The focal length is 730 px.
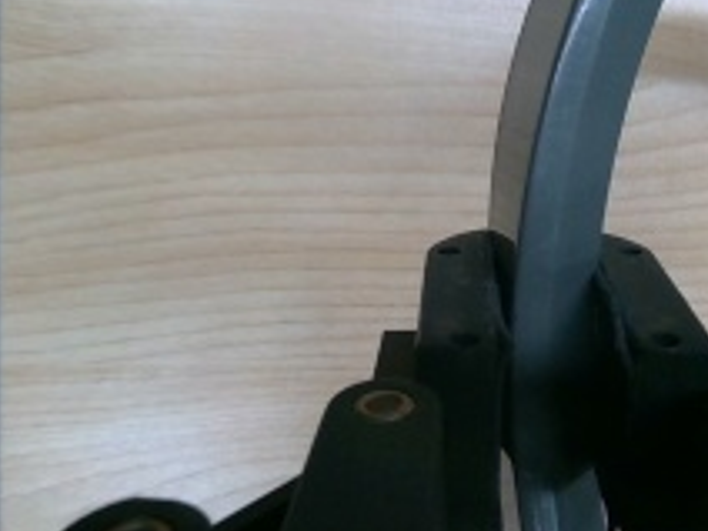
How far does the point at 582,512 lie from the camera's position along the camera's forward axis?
8.8cm

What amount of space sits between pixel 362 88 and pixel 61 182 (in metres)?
0.087

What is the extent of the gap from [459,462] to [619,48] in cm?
5.1

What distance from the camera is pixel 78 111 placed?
0.213 metres

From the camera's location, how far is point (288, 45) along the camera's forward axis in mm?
212

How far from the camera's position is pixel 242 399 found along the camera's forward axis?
0.216 metres

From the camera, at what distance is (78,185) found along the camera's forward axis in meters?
0.214

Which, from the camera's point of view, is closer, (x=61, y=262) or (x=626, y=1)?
(x=626, y=1)

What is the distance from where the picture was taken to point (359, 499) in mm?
62

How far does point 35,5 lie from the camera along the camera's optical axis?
212mm

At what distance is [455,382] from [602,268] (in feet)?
0.089

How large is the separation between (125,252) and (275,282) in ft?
0.138

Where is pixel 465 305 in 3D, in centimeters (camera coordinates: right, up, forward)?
(1.3, -0.5, 8.5)

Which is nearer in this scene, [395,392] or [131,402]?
[395,392]

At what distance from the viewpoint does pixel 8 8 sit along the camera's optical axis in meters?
0.212

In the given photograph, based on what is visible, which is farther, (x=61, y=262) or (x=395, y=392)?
(x=61, y=262)

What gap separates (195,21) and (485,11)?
83 millimetres

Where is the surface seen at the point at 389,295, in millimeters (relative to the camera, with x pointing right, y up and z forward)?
(11, -9, 215)

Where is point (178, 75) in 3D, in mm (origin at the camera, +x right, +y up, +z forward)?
(-48, 54, 212)

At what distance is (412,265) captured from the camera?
21.4 cm

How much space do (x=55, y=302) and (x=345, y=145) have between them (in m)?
0.092
